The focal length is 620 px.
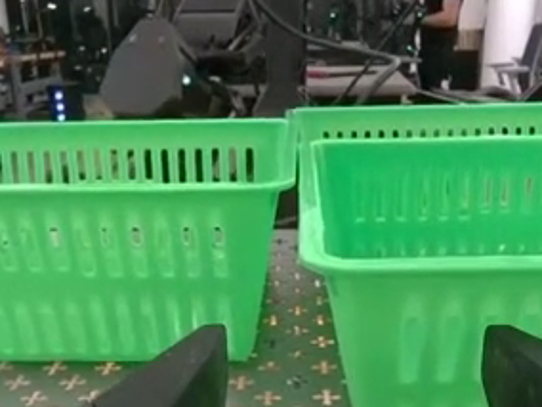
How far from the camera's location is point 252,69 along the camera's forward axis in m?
0.528

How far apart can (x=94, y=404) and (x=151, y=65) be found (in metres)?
0.423

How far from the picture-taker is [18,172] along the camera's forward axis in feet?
0.860

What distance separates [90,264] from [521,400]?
0.117 meters

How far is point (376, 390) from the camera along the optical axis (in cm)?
12.4

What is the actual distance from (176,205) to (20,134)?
131 mm

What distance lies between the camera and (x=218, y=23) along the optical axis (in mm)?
536

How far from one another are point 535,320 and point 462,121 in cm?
19.8

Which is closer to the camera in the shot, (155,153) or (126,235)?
(126,235)

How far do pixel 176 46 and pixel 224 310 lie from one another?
339 millimetres

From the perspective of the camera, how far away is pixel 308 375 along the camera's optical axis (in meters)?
0.180

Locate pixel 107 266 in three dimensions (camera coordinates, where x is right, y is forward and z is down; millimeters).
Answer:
(-43, 167, 17)

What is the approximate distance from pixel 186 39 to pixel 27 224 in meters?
0.402

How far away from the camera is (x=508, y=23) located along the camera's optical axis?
5.590 m

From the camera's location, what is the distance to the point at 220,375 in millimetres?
95

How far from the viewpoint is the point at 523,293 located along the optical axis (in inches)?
4.59

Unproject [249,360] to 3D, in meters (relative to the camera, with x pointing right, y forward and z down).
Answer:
(-0.007, 0.188, 0.048)

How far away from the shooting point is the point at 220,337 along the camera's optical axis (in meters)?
0.101

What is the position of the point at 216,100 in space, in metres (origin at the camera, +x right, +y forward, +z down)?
(-0.043, 0.505, -0.082)
